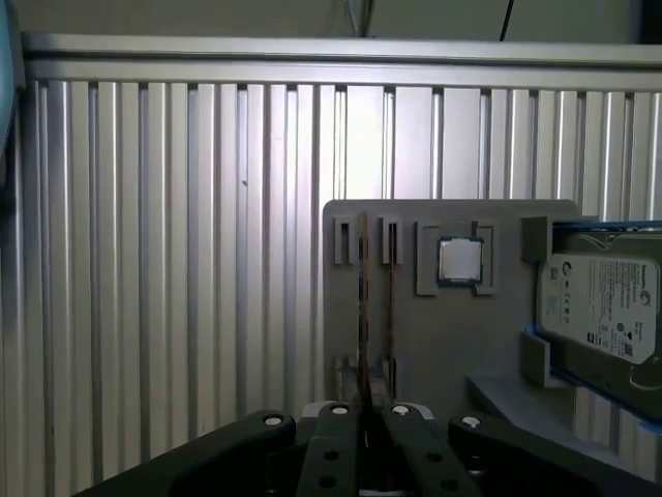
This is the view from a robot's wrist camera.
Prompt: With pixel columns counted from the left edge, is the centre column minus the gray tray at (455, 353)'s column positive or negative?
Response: negative

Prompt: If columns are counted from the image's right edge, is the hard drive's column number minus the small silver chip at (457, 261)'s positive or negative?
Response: negative

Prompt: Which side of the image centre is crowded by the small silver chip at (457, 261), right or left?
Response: right

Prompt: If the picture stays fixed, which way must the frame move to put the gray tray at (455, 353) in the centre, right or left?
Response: right

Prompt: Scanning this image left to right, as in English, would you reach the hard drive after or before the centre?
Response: after

